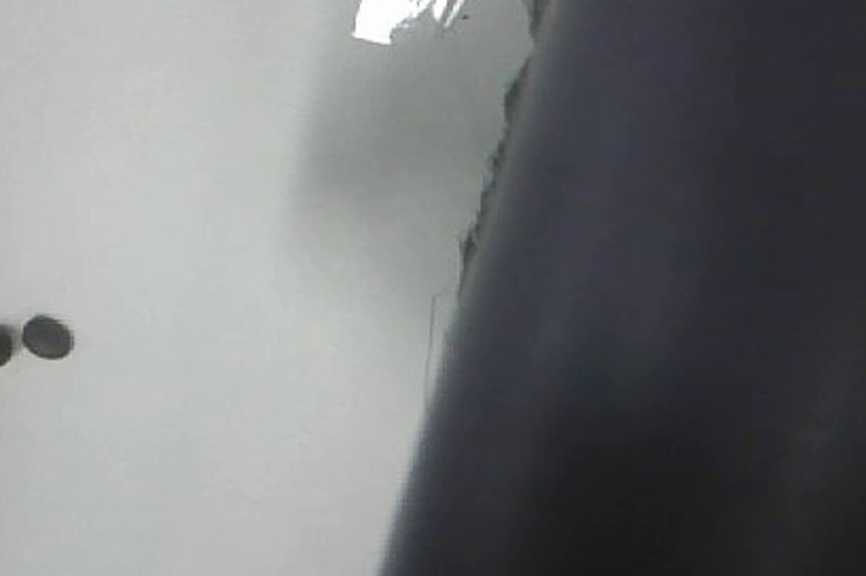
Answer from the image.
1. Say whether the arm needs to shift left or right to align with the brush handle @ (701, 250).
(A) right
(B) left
A
